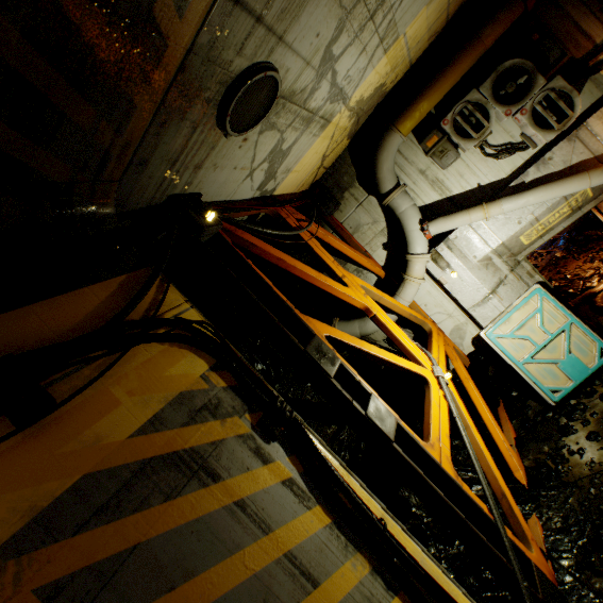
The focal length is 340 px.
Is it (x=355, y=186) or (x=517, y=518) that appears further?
(x=355, y=186)

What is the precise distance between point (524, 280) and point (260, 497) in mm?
7591

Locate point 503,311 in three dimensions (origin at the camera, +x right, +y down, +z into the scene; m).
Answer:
(4.44, 0.20, 7.30)

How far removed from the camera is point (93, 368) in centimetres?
235

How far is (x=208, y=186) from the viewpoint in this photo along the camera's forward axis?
174 inches

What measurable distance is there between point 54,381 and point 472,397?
742 cm

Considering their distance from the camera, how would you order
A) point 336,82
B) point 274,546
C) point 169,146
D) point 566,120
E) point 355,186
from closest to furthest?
point 274,546, point 169,146, point 336,82, point 566,120, point 355,186

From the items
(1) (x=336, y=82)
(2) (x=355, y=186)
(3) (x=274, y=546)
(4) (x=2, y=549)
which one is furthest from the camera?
(2) (x=355, y=186)

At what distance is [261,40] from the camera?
9.62 feet

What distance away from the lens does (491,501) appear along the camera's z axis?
4.56 m

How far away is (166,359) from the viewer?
2.75 meters

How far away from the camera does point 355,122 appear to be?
6.86 m

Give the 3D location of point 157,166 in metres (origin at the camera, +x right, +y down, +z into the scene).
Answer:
(-1.39, -1.32, 3.32)

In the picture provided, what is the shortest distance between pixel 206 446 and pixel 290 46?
12.2ft

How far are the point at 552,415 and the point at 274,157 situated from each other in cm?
735

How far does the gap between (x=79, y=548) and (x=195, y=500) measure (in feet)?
2.09

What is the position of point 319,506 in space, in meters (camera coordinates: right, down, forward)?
(0.15, 1.66, 2.83)

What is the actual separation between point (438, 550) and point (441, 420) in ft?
6.67

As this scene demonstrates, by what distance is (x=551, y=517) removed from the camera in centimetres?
532

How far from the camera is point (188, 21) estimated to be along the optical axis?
7.49 ft

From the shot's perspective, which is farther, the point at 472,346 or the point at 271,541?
the point at 472,346

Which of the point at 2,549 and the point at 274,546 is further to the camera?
the point at 274,546

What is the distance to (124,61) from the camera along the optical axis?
86.2 inches
